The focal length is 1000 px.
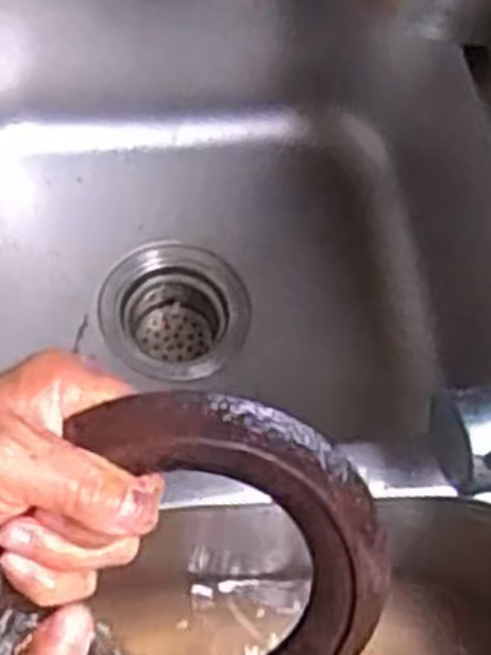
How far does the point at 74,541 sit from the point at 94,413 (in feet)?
0.149

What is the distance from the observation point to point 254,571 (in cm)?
60.5

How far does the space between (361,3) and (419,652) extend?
390mm

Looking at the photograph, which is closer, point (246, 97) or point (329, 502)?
point (329, 502)

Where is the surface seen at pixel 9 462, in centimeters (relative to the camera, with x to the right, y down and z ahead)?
(-7.8, 4.4, 32.9)

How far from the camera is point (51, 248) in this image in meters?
0.746

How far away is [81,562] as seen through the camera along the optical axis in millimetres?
365

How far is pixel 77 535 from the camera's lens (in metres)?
0.358

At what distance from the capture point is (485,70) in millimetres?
650

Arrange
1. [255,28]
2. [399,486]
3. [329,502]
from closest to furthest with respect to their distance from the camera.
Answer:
[329,502] < [399,486] < [255,28]

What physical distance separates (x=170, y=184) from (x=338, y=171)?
0.428ft

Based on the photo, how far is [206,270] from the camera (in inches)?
29.97

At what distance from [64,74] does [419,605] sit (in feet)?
1.508

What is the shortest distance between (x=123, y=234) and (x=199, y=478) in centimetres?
31.7

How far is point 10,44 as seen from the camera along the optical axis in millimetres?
690

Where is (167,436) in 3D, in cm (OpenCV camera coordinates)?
(-2.8, 3.8, 35.3)

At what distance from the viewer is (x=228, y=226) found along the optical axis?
76.5 cm

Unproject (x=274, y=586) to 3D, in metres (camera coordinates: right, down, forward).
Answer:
(0.016, 0.152, 0.610)

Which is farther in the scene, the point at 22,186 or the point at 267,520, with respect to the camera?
the point at 22,186

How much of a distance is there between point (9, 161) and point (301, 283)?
24.2 centimetres

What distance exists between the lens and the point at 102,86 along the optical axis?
774 millimetres

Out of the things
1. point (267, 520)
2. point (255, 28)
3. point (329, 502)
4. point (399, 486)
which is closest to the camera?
point (329, 502)

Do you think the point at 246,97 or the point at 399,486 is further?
the point at 246,97
